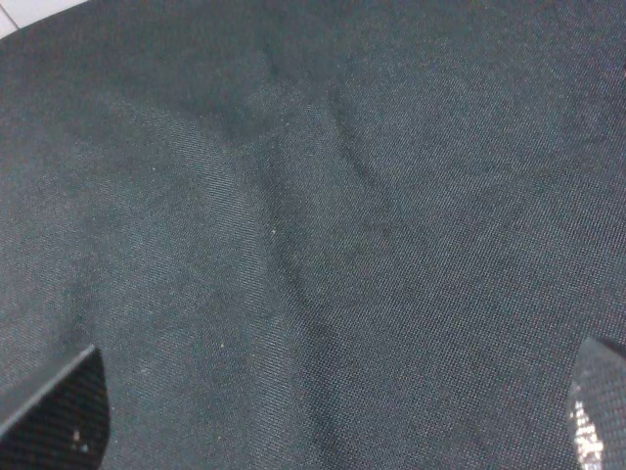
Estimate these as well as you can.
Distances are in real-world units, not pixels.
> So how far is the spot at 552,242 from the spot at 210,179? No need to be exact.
Best guess: 25 centimeters.
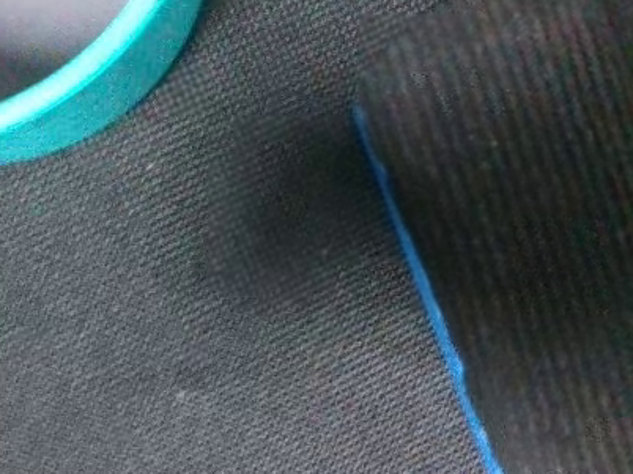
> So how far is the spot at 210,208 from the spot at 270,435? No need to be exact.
Best guess: 5 centimeters.
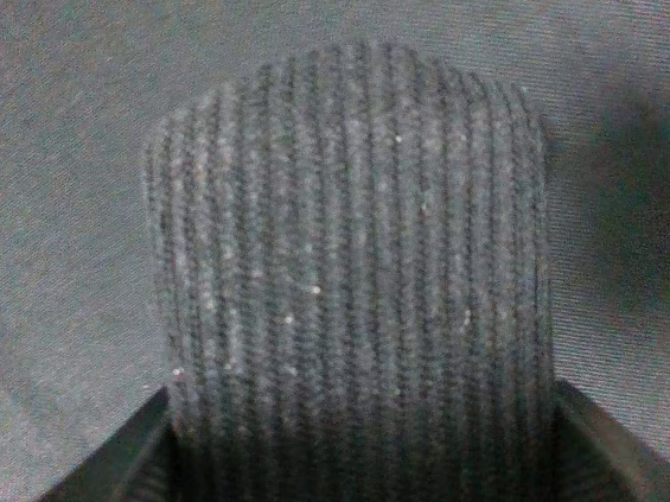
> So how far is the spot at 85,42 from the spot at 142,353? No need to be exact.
Best guess: 14 centimeters.
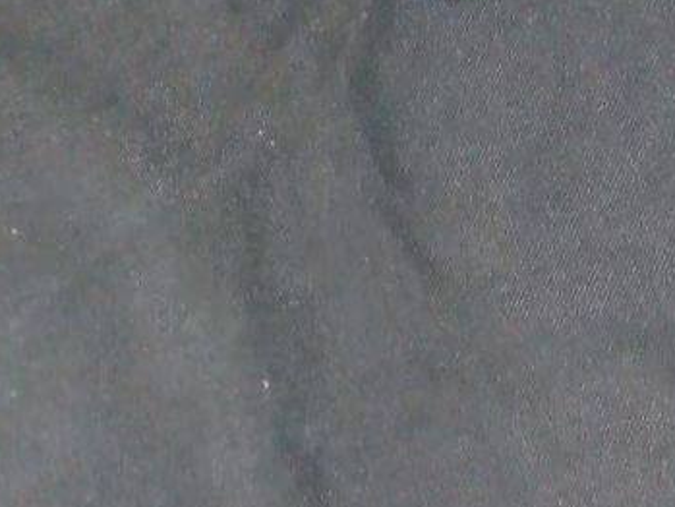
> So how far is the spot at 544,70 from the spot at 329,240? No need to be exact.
Best guess: 11 centimeters.
